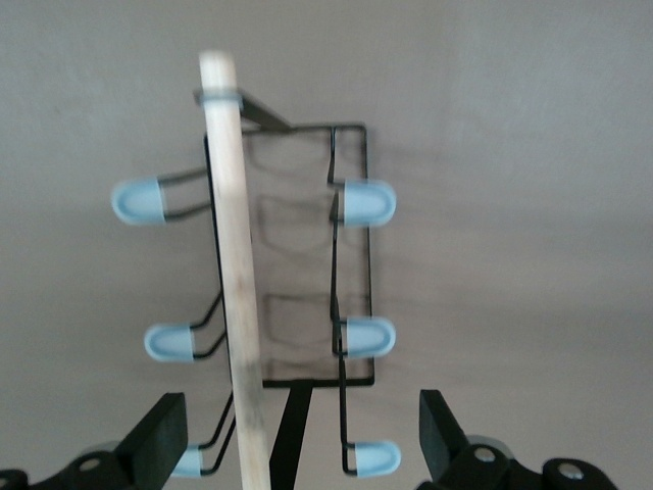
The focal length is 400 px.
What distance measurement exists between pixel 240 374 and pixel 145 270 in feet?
0.717

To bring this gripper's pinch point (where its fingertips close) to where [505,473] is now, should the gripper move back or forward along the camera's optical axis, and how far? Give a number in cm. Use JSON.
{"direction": "back", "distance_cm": 6.7}

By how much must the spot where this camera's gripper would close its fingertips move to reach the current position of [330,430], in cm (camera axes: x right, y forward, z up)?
(1.1, 20.9, -10.9)

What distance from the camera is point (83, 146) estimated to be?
322 mm

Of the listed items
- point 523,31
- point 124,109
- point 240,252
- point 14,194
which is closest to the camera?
point 240,252

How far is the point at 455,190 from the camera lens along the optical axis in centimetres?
31.7

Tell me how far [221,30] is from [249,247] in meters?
0.218

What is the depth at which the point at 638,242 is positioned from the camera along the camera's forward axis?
0.319m

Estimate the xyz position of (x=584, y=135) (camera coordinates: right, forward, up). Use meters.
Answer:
(0.196, 0.302, 0.088)

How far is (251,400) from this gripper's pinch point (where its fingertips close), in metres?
0.025

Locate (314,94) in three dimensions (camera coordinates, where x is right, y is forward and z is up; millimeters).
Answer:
(-12, 305, 120)

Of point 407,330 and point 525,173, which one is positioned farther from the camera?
point 407,330

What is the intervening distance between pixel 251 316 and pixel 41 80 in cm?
29.4

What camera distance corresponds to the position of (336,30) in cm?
29.3

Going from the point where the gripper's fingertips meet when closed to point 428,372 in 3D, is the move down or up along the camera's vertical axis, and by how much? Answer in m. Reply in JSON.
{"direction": "down", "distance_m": 0.048}

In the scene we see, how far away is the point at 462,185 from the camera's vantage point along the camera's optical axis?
315 mm

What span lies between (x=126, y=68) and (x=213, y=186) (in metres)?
0.220

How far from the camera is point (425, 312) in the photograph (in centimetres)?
34.2

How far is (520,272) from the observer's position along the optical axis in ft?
1.082

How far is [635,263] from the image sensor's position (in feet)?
1.062

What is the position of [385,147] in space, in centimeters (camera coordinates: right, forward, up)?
(4.4, 31.1, 8.0)

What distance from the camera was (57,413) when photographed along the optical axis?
383mm

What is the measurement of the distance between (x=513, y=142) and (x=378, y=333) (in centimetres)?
19.6

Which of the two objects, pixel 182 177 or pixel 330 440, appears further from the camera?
pixel 330 440

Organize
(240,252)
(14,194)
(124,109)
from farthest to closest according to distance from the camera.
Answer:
1. (14,194)
2. (124,109)
3. (240,252)

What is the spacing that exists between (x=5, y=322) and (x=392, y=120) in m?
0.390

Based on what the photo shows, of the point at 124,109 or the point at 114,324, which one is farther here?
the point at 114,324
